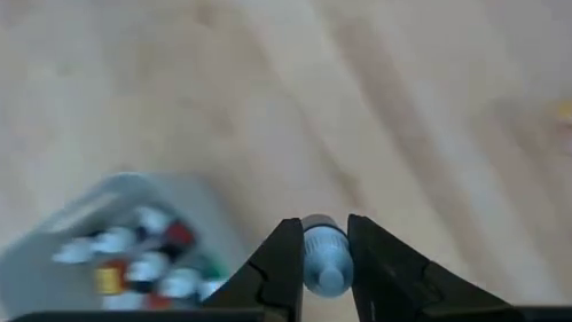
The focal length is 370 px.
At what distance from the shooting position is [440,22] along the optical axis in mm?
244

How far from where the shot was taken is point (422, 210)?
0.823 feet

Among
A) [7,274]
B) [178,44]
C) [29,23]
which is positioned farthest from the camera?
[29,23]

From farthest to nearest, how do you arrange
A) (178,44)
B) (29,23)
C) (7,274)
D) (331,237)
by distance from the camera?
(29,23)
(178,44)
(7,274)
(331,237)

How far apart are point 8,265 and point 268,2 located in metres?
0.245

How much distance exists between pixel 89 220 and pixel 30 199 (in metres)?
0.106

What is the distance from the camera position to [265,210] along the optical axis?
0.274 m

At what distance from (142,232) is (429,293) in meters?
0.246

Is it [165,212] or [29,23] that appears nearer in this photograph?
[165,212]

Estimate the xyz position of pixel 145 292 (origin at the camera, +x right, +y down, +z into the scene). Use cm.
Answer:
(-9.7, 9.0, 25.4)

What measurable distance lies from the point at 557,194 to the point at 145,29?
31.3 centimetres

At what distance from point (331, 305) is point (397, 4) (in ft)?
0.704

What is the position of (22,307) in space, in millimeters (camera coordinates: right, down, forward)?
(-174, 97, 242)

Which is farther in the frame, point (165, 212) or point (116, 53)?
point (116, 53)

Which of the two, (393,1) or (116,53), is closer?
(393,1)

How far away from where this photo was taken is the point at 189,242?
10.38 inches

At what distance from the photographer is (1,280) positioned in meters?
0.234

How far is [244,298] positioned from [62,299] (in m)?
0.272

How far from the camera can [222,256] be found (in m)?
0.256

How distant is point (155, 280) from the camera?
25.1cm

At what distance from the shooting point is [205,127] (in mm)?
281

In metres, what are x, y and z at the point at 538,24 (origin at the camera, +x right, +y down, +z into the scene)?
(0.159, -0.086, 0.232)

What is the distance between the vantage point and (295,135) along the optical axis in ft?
0.876
